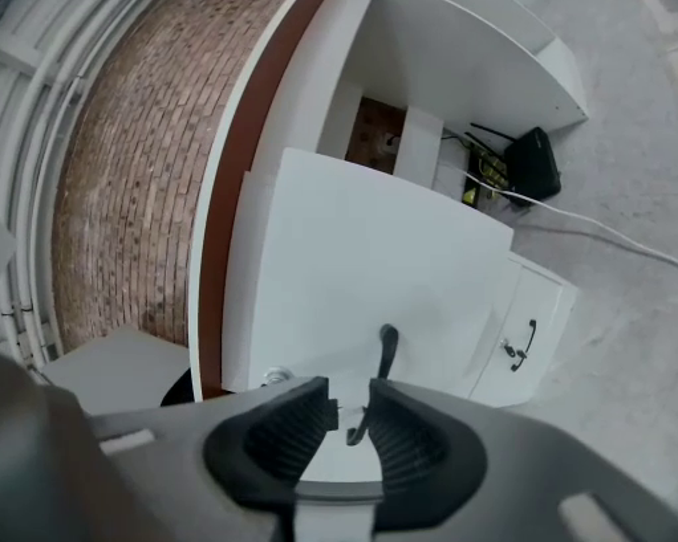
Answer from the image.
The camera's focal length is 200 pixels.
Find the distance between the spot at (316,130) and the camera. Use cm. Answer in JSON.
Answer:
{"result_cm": 23.9}
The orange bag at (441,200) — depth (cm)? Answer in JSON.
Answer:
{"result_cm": null}
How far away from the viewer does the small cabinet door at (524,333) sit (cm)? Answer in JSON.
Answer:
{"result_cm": 30.8}
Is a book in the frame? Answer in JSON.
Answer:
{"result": false}
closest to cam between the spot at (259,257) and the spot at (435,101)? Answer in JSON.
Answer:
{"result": "spot at (259,257)"}
